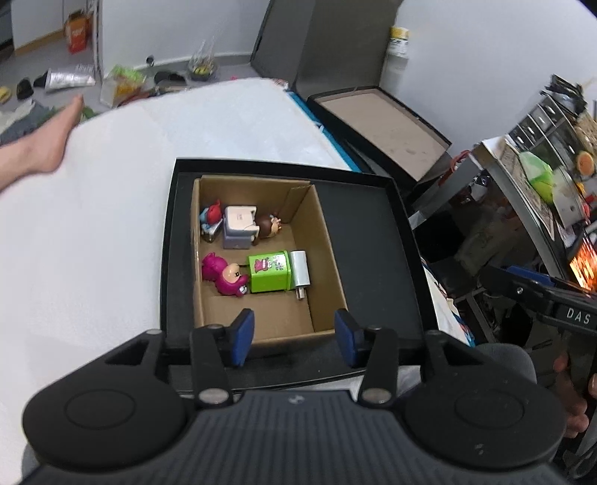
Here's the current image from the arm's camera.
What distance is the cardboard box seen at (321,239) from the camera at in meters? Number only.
0.35
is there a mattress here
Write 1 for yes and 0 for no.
1
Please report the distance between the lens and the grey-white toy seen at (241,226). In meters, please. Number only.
0.36
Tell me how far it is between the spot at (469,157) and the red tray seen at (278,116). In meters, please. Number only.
Can't see any red tray
